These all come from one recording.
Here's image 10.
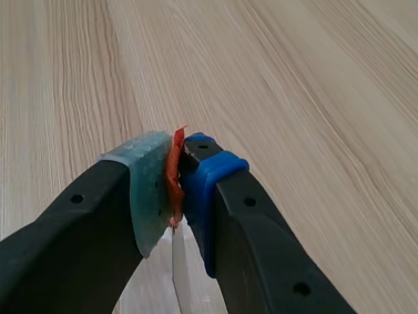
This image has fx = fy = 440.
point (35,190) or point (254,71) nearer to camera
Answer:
point (35,190)
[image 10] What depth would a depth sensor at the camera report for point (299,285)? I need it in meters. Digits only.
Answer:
0.068
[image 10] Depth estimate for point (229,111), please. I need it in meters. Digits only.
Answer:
0.444
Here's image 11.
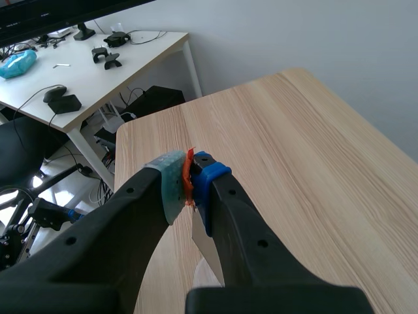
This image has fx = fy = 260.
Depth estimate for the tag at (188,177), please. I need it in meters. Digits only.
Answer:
0.121
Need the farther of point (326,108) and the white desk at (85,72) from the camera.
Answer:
white desk at (85,72)
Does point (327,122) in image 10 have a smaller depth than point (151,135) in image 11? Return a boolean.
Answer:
true
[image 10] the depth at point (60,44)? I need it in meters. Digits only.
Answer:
0.530
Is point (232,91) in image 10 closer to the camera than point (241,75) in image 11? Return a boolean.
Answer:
true
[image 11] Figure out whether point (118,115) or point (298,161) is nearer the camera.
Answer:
point (298,161)
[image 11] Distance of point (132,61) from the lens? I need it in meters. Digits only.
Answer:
1.105
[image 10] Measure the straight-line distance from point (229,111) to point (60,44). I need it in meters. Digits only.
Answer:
0.240
